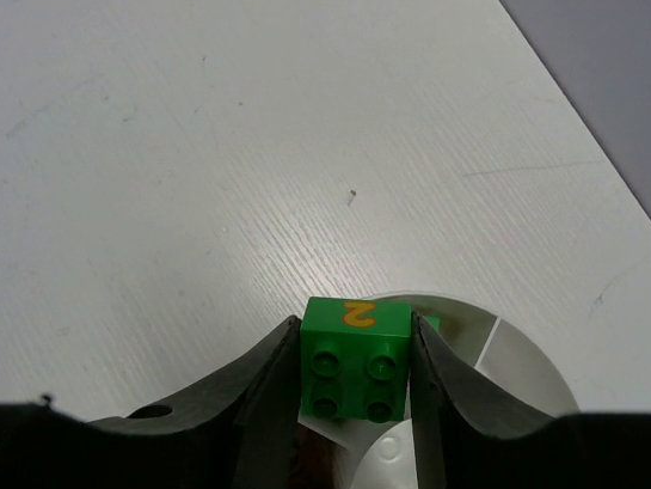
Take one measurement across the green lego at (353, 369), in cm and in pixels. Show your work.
Real size ≈ 3.5 cm
Edge pixels: (350, 418), (358, 300)
Size in pixels = √((358 − 350)² + (418 − 300)²) = 118 px
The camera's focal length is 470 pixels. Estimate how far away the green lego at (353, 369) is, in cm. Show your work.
Distance from the camera = focal length × real size ÷ size in pixels = 470 × 3.5 ÷ 118 = 13.9 cm
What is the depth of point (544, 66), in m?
0.327
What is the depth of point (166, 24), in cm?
28.8
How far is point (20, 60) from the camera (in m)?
0.271
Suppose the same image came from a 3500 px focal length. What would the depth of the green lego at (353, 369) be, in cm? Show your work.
Distance from the camera = focal length × real size ÷ size in pixels = 3500 × 3.5 ÷ 118 = 103.8 cm
